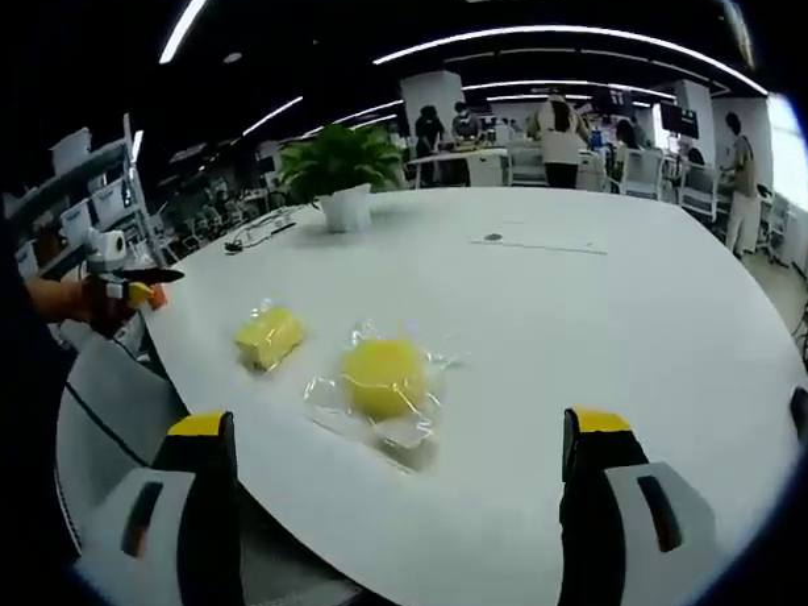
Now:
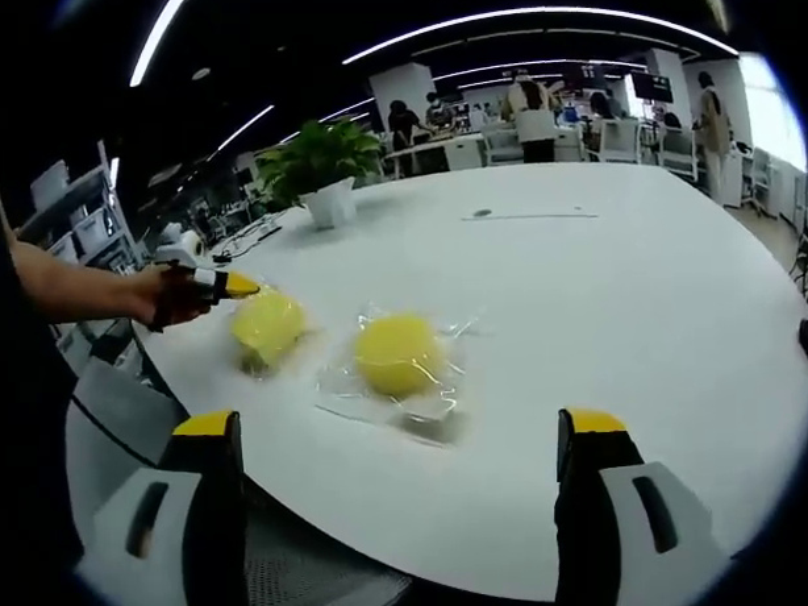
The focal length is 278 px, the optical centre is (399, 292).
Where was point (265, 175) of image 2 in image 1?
[284, 170]
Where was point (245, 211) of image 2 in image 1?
[263, 199]
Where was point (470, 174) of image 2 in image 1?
[487, 193]
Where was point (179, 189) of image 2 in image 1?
[201, 168]
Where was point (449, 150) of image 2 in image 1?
[471, 163]
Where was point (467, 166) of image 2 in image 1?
[487, 183]
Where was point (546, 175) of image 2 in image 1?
[563, 203]
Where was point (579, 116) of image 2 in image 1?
[604, 142]
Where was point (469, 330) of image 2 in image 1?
[455, 361]
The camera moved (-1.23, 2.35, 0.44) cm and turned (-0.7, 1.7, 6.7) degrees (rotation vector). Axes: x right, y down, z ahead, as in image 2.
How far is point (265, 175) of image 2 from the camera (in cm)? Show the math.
Same point in image 1: (284, 170)
Lens distortion: too large to triangulate
Depth by eye ≈ 70.9 cm
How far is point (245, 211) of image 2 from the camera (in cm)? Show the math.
Same point in image 1: (263, 199)
Lens distortion: too large to triangulate
Depth by eye ≈ 478.0 cm
